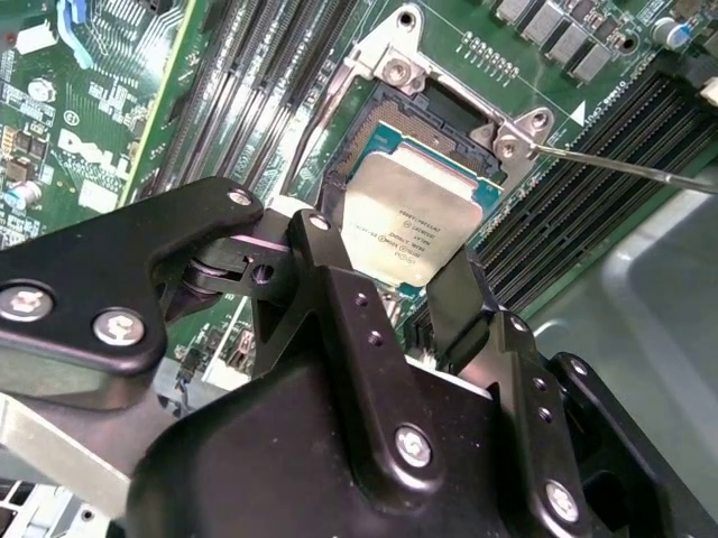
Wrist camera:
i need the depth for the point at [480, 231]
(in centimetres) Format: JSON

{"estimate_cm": 17.8}

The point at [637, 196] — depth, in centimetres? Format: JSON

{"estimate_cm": 16.1}

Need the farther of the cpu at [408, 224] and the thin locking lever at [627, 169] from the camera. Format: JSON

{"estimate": "cpu"}

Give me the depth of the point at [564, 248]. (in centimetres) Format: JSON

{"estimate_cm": 17.9}

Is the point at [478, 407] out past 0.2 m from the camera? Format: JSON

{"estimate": false}

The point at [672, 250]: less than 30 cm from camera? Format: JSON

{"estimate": true}

